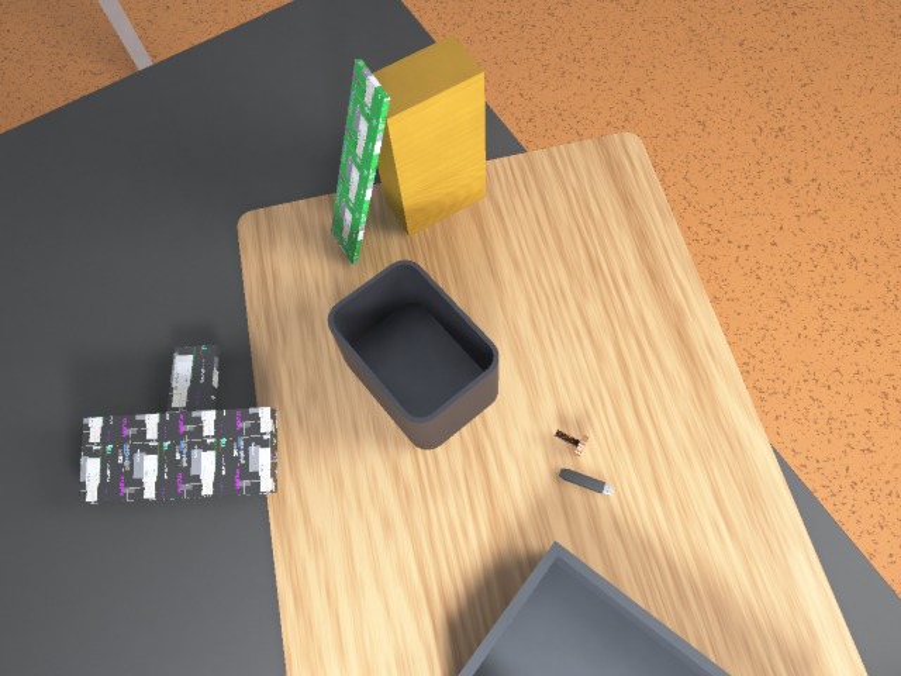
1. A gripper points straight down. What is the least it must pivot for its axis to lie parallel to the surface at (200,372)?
90 deg
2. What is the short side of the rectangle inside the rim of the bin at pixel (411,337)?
3.5 in
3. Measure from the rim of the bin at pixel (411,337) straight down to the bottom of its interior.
2.9 in
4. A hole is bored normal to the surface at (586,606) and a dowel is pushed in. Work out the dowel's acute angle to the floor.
90 deg
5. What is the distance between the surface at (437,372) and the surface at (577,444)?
5.8 in
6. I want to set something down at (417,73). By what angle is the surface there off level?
0 deg
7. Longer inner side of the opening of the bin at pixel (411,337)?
5.1 in
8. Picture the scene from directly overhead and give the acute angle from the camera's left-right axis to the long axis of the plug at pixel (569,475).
22 deg
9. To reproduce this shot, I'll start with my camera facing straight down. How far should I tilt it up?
25 deg
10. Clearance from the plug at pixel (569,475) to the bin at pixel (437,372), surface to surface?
3.4 in
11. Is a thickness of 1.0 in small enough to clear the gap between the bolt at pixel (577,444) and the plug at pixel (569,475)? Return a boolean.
False
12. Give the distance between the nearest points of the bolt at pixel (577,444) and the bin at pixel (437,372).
2.5 in
